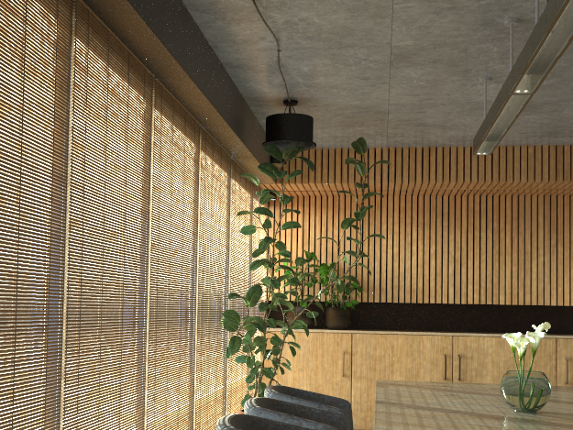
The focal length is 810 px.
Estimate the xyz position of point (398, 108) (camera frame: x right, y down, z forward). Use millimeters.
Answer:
(1082, -1029, 8082)

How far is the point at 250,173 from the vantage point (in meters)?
8.50

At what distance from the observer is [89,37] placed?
4.29m

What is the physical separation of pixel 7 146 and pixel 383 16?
121 inches

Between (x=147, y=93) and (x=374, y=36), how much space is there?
1.74m

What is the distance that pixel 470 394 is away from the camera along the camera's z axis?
5.92m

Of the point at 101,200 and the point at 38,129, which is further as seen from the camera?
the point at 101,200

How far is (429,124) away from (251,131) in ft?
6.33

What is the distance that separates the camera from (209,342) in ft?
23.9

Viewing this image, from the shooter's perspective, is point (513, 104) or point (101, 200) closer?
point (101, 200)

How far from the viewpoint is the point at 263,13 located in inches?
218

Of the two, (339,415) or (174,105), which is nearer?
(339,415)

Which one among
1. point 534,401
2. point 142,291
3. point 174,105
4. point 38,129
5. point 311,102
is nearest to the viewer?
point 38,129

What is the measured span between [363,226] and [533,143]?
256cm

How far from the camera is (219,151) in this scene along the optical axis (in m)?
7.79

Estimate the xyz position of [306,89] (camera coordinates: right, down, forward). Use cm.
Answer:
(18, -112, 741)

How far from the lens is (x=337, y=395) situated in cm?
1020

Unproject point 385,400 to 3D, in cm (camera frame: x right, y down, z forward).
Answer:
(66, 123, 540)

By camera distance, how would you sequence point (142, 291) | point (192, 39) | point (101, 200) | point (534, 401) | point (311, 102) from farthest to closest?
point (311, 102), point (192, 39), point (142, 291), point (534, 401), point (101, 200)

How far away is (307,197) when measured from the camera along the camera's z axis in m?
11.1

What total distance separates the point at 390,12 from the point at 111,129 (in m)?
2.09

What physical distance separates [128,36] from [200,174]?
7.73 ft

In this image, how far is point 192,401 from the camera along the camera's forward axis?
21.7 feet
